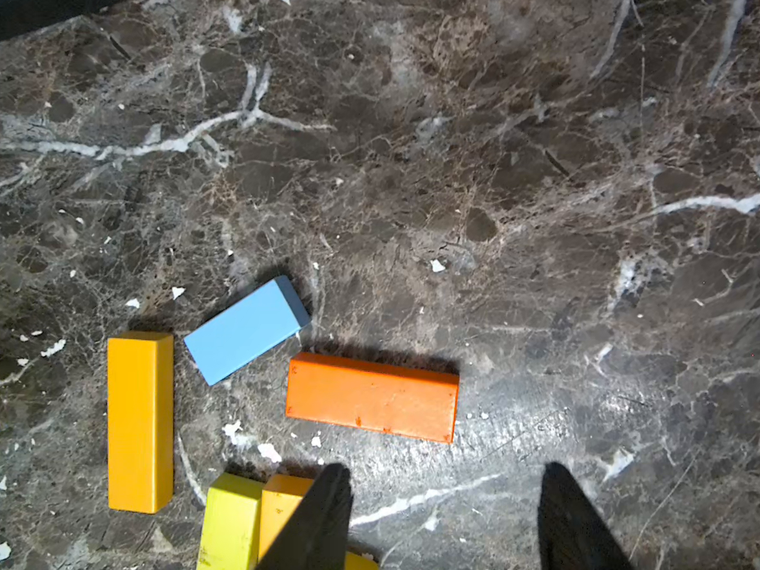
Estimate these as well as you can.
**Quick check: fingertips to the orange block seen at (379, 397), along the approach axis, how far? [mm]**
99 mm in the pointing direction.

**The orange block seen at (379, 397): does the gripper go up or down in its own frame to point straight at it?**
In the gripper's own frame, pointing straight at the orange block seen at (379, 397) requires the gripper to move down.

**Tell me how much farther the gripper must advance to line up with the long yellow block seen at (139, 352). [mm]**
Roughly 117 mm ahead of the tips.

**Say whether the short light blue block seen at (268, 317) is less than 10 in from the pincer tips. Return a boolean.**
true

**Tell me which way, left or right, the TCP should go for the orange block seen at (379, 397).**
The answer is left.

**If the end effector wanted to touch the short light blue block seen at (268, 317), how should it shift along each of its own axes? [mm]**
It's 90 mm to the left, 49 mm down and 118 mm forward in the gripper's frame.

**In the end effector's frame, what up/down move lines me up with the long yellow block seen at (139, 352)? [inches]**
For the arm to point straight at the long yellow block seen at (139, 352), its up/down shift in the tool frame is 2.8 in down.

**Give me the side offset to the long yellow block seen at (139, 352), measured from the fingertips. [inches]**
Should be 6.4 in to the left.

